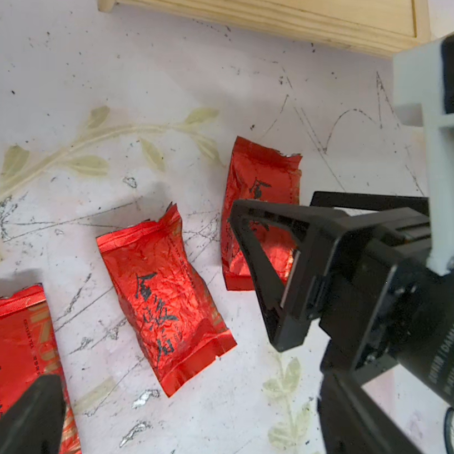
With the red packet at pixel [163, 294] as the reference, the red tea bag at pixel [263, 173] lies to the right in the picture.
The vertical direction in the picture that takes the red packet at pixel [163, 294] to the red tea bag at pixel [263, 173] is up.
